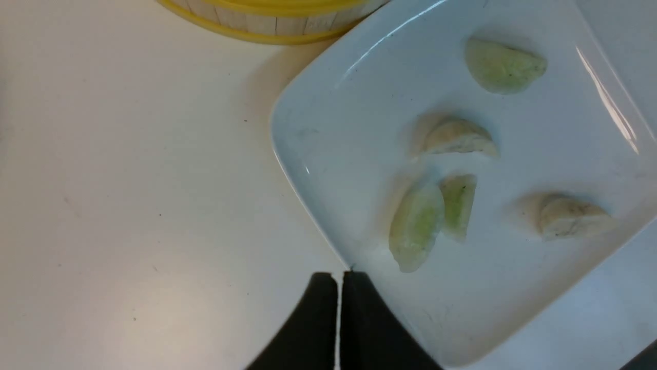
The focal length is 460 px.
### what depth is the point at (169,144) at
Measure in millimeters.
307

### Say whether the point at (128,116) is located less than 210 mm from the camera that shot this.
No.

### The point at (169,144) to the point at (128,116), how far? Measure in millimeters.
30

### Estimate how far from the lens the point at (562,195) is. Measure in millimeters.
348

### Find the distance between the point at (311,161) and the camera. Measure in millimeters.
316

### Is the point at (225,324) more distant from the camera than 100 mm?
Yes.

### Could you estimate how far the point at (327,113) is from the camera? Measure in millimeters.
317

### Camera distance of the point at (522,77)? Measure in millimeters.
323

